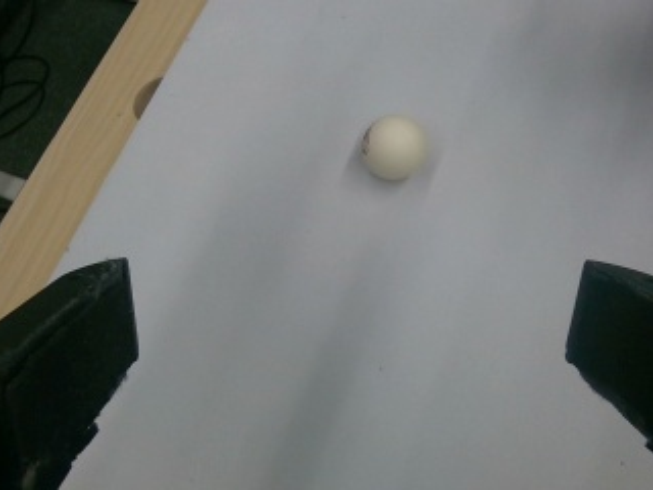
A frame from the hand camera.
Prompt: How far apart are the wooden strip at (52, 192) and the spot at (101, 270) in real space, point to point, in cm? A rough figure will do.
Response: about 36 centimeters

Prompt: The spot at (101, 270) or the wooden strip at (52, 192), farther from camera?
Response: the wooden strip at (52, 192)

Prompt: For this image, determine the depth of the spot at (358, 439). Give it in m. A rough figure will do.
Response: about 0.25 meters

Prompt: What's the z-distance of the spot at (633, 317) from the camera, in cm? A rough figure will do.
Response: about 7 centimeters

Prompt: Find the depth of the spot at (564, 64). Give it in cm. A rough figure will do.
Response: about 31 centimeters

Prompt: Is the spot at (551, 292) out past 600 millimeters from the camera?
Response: no

